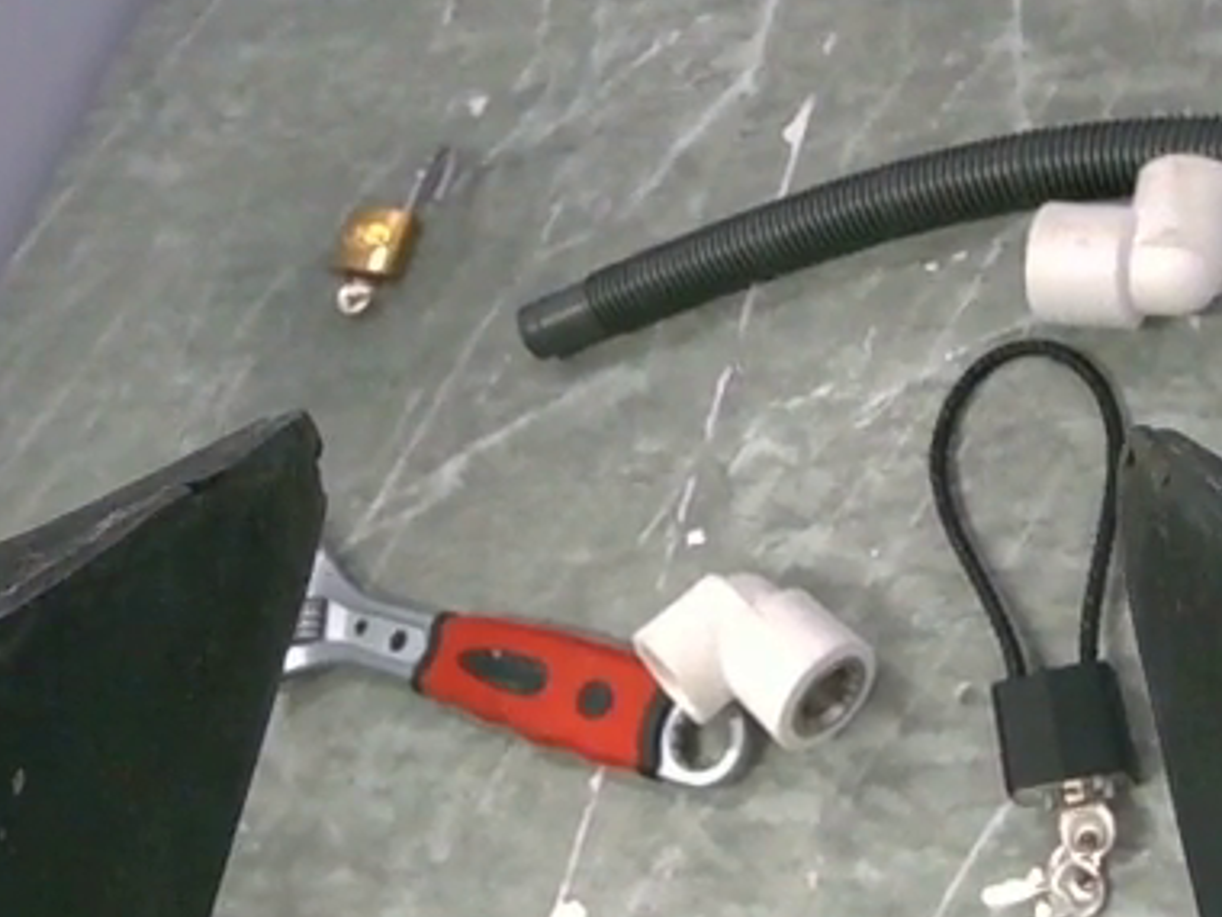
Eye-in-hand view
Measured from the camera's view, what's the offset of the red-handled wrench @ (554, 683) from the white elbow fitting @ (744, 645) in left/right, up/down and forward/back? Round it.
left: 6 centimetres, down: 3 centimetres, forward: 5 centimetres
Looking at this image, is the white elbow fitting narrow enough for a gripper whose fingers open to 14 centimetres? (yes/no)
yes
